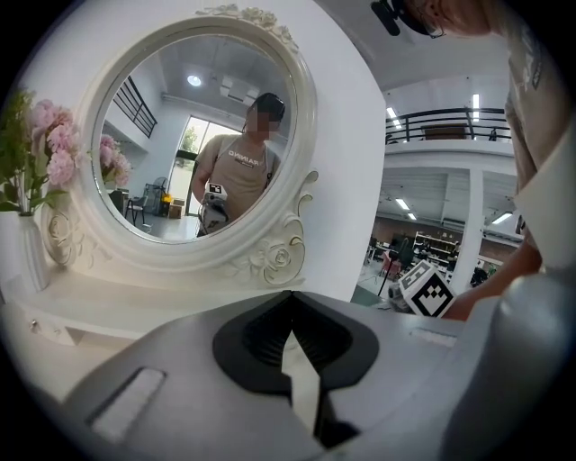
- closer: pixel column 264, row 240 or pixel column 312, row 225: pixel column 264, row 240
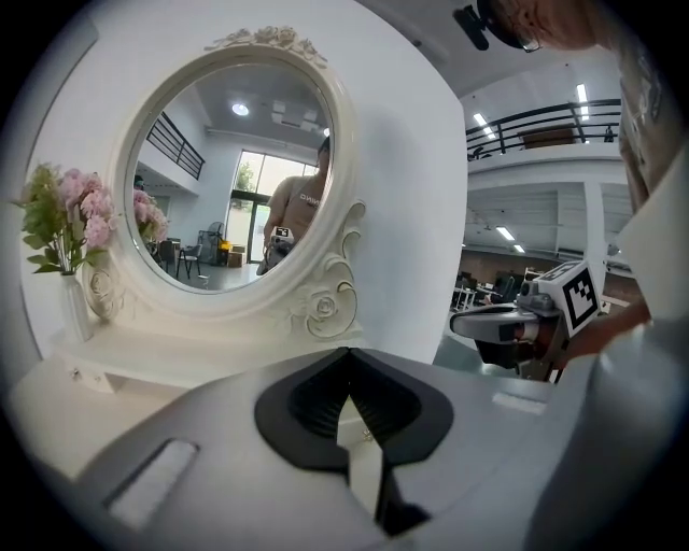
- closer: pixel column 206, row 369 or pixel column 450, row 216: pixel column 206, row 369
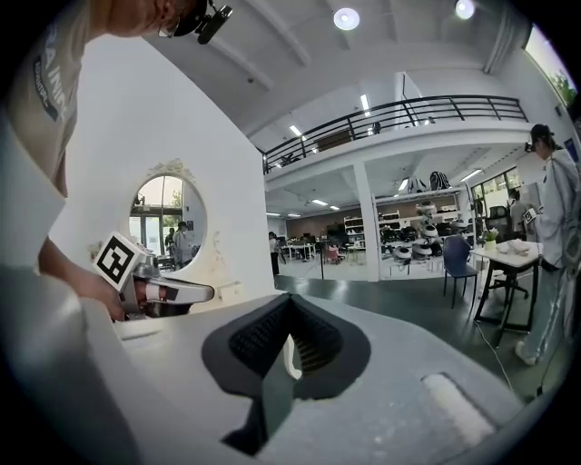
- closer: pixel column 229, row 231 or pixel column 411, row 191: pixel column 229, row 231
